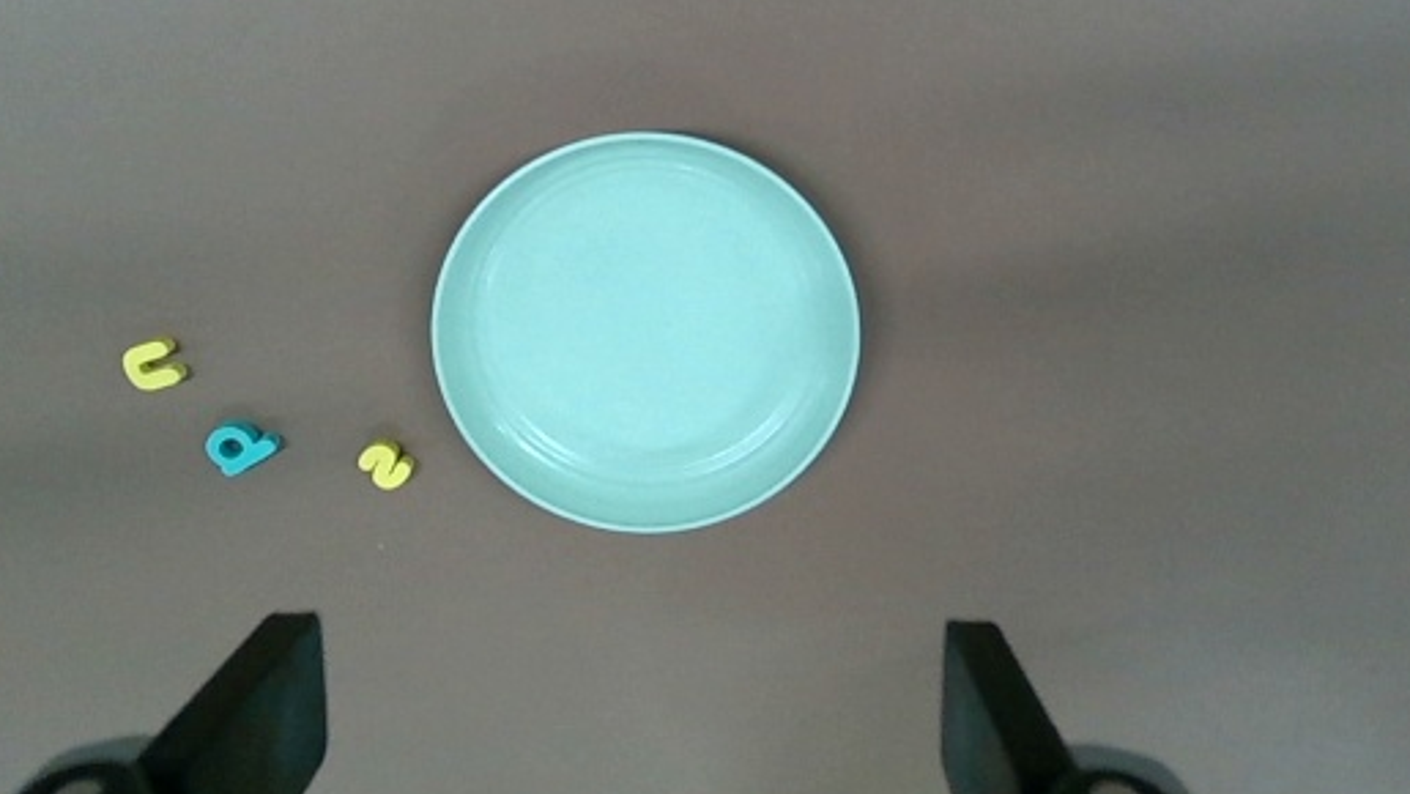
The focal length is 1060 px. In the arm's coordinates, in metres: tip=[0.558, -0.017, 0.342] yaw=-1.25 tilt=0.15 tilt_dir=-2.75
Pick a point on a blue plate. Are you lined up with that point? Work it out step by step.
Blue plate: pixel (647, 308)
Going straight down, the gripper lands at: (674, 193)
Offset right in the picture ≈ -0.014 m
Offset up in the picture ≈ -0.057 m
Picture right, in the arm's axes = (cos(yaw), sin(yaw)) = (cos(-1.25), sin(-1.25)) = (0.315, -0.949)
Picture up, in the arm's axes = (-sin(yaw), cos(yaw)) = (0.949, 0.315)
Move = offset right × picture right + offset up × picture up = -0.014 × (0.315, -0.949) + (-0.057) × (0.949, 0.315) = (-0.059, -0.005) m
Target = tip + move = (0.558, -0.017) + (-0.059, -0.005) = (0.499, -0.022) m
Distance to move = √((-0.059)² + (-0.005)²) = 0.059 m
Lined up (within 0.02 m)? 0.059 ≥ 0.02, so no
